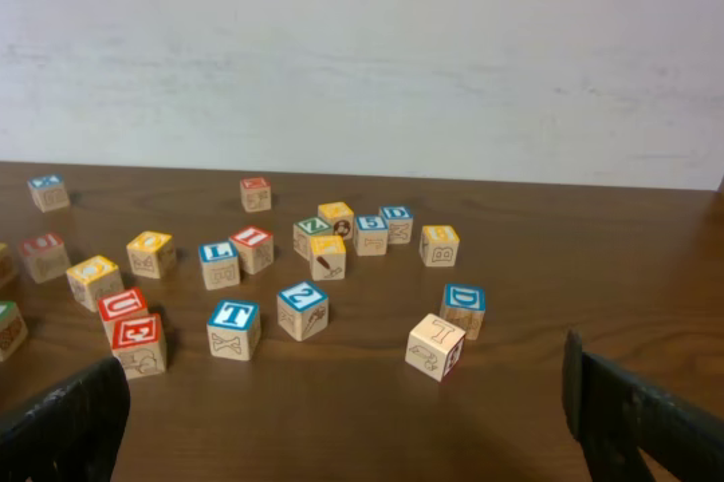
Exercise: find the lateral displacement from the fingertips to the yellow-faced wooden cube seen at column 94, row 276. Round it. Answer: 8in to the left
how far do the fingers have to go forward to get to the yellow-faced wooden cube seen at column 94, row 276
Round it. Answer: around 9in
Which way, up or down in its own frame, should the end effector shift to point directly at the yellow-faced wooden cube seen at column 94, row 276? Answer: down
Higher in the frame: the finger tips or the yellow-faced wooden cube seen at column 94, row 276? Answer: the yellow-faced wooden cube seen at column 94, row 276
